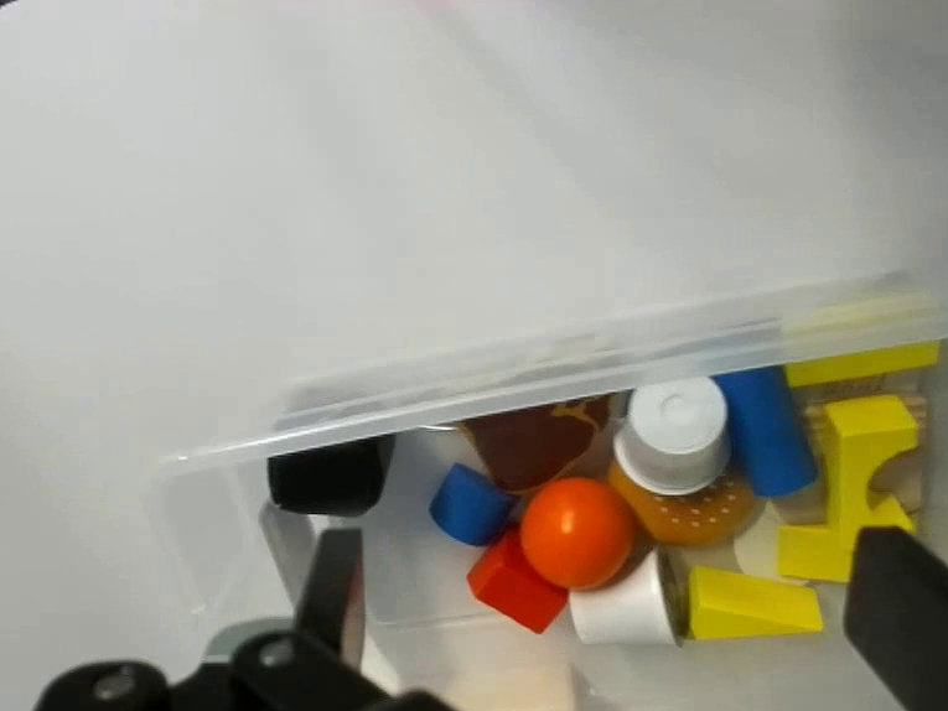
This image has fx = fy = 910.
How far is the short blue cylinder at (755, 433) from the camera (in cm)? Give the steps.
Actual size ≈ 2.9 cm
Edges: (730, 442), (798, 419)
Size in the image = √((798 − 730)² + (442 − 419)²) = 72 px
Depth = focal length × actual size / size in the image = 910 × 2.9 / 72 = 36.7 cm
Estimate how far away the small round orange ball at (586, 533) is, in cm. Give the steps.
Actual size ≈ 5.2 cm
Edges: (521, 533), (633, 533)
Size in the image = 633 − 521 = 112 px
Depth = focal length × actual size / size in the image = 910 × 5.2 / 112 = 42.2 cm
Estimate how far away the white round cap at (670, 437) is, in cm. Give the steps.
Actual size ≈ 4.4 cm
Edges: (615, 441), (725, 434)
Size in the image = √((725 − 615)² + (441 − 434)²) = 110 px
Depth = focal length × actual size / size in the image = 910 × 4.4 / 110 = 36.4 cm
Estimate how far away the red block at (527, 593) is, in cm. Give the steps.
Actual size ≈ 4.6 cm
Edges: (486, 552), (553, 619)
Size in the image = √((553 − 486)² + (619 − 552)²) = 95 px
Depth = focal length × actual size / size in the image = 910 × 4.6 / 95 = 44.1 cm
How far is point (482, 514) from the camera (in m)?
0.43
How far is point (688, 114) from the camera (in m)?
0.36
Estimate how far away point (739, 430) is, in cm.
38.7
